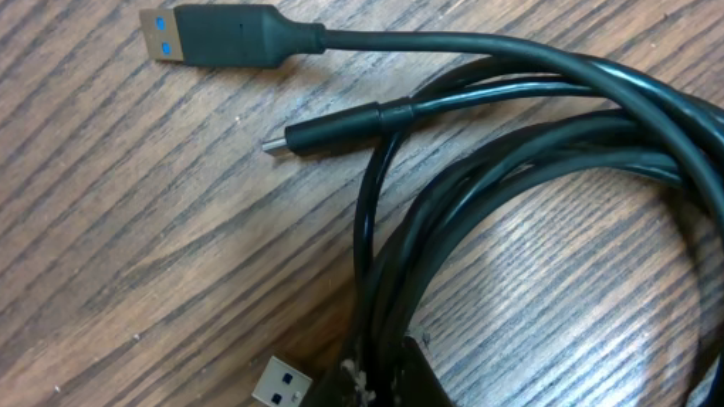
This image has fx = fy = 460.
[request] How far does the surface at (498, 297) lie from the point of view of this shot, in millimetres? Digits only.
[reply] 120
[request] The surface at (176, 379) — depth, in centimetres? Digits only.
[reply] 12.4
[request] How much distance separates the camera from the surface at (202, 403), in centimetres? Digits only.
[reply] 12.3
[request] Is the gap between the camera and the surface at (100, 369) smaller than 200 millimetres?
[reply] yes
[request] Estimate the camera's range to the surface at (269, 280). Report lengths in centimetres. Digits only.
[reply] 12.3
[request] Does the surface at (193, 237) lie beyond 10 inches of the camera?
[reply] no
